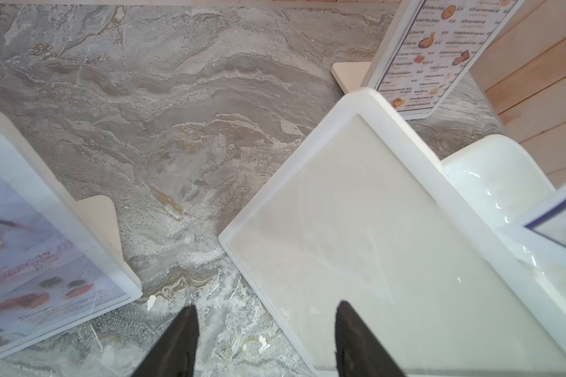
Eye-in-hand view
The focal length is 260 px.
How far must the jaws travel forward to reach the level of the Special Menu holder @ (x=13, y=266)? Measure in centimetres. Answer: 3.7
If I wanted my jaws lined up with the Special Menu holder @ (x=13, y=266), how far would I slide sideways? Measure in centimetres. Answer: left 13.1
